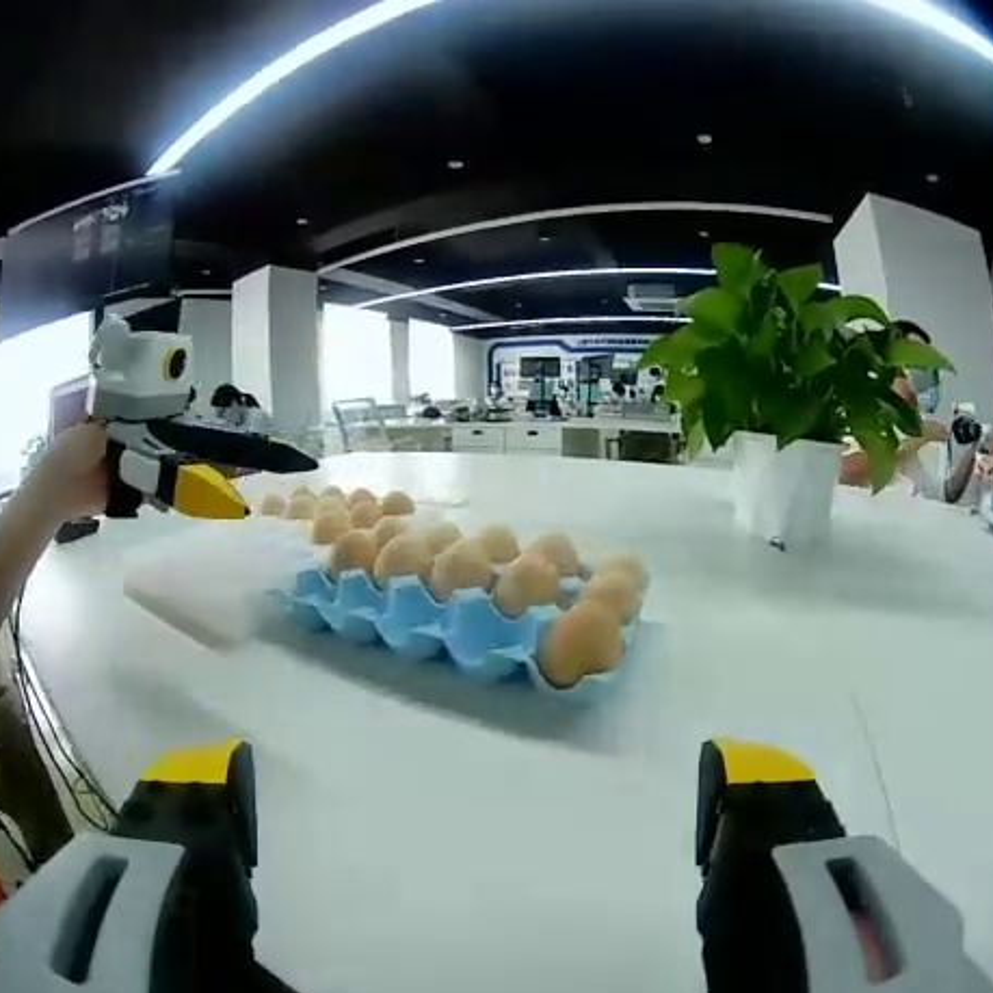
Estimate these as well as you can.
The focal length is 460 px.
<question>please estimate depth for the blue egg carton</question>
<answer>11 inches</answer>
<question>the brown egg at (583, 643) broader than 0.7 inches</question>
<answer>yes</answer>
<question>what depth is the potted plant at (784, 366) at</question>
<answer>15 inches</answer>
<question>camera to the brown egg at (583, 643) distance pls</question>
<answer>8 inches</answer>
